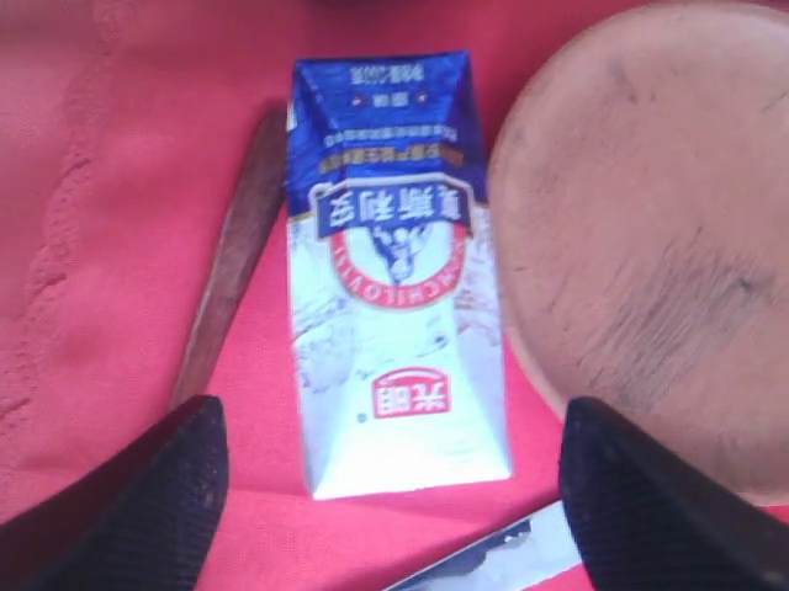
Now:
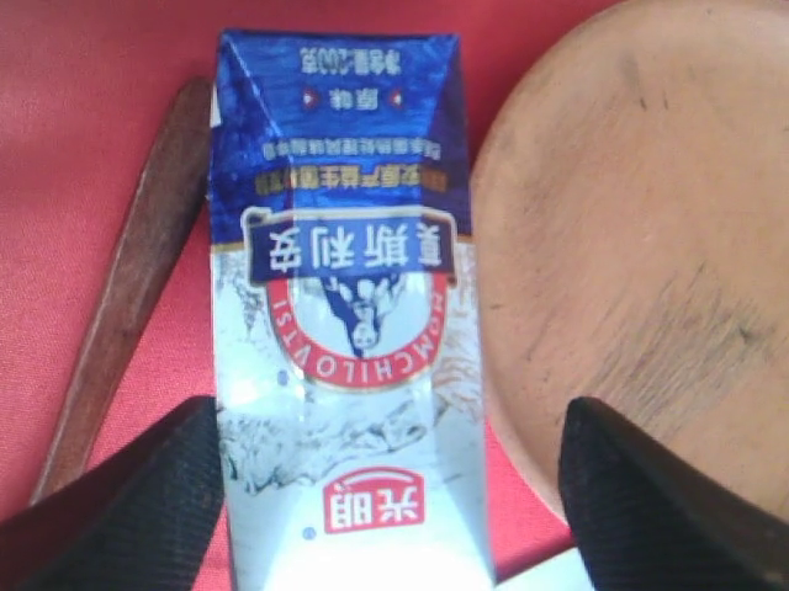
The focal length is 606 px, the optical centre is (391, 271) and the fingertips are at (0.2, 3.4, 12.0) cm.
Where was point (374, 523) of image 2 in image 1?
[410, 411]
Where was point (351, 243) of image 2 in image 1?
[390, 202]
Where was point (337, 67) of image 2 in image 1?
[377, 78]
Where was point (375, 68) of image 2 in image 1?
[405, 77]
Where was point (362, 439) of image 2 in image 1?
[400, 346]
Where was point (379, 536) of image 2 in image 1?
[414, 421]
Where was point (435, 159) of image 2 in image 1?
[453, 140]
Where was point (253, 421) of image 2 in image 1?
[320, 340]
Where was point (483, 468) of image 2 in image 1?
[501, 378]
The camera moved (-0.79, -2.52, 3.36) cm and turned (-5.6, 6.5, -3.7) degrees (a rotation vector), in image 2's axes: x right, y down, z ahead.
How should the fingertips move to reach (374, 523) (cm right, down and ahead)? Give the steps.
Match in image 1: (410, 411)
Lens distortion: small
Corrected for the turn = (410, 411) rotated by (5.6, -6.5, 3.7) degrees = (334, 349)
Shift in y = 349 - 523 = -174 px
Pixels from centre = 349 - 271 = 78 px
Depth = (focal length * move down - pixels from centre * move ahead) / shift = (606 * (-2.52) - 78 * 3.36) / (-174) = (-1527.12 - 262.08) / (-174) = -1789.2 / (-174) = 10.3 cm
Right of the camera = (x - centre x) * depth / focal length = (374 - 391) * 10.3 / 606 = -0.3 cm
Down from the camera = (y - centre y) * depth / focal length = (523 - 271) * 10.3 / 606 = 4.3 cm
Offset = (right, down, depth) - fingertips = (-0.3, 4.3, 10.3) - (0.2, 3.4, 12.0) = (-0.5, 0.9, -1.7) cm
Between the fingers? yes
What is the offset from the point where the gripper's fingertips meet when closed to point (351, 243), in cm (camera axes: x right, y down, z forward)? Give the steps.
Match in image 1: (390, 202)
Lens distortion: small
Corrected for the turn = (390, 202) rotated by (5.6, -6.5, 3.7) degrees = (327, 138)
Shift in y = 138 - 243 = -105 px
Pixels from centre = 138 - 271 = -133 px
Depth = (focal length * move down - pixels from centre * move ahead) / shift = (606 * (-2.52) - (-133) * 3.36) / (-105) = (-1527.12 - (-446.88)) / (-105) = -1080.24 / (-105) = 10.3 cm
Right of the camera = (x - centre x) * depth / focal length = (351 - 391) * 10.3 / 606 = -0.7 cm
Down from the camera = (y - centre y) * depth / focal length = (243 - 271) * 10.3 / 606 = -0.5 cm
Offset = (right, down, depth) - fingertips = (-0.7, -0.5, 10.3) - (0.2, 3.4, 12.0) = (-0.9, -3.9, -1.7) cm
Between the fingers? no
